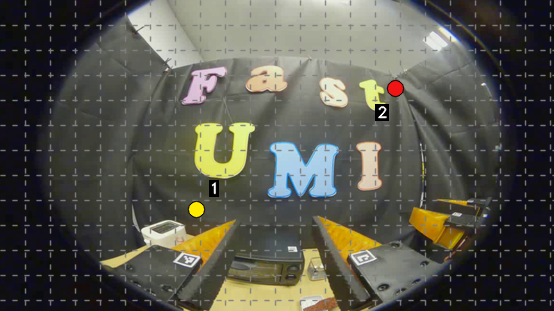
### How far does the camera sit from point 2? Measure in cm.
80.1

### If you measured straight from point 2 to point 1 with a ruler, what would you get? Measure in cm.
166.0

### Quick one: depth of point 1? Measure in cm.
73.0

